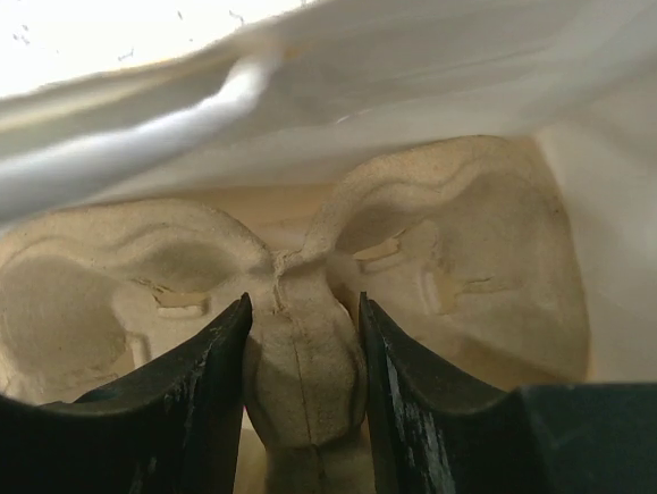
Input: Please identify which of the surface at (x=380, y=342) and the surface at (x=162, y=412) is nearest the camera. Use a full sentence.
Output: Between the surface at (x=380, y=342) and the surface at (x=162, y=412), the lens is nearest to the surface at (x=162, y=412).
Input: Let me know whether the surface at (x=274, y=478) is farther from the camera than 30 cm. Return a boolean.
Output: false
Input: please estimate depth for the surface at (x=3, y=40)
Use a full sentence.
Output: From the viewpoint of this photo, the surface at (x=3, y=40) is 34.0 cm away.
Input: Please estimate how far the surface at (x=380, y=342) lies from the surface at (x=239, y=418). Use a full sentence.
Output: The Euclidean distance from the surface at (x=380, y=342) to the surface at (x=239, y=418) measures 4.9 cm.
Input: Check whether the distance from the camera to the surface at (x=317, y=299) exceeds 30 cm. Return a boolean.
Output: false
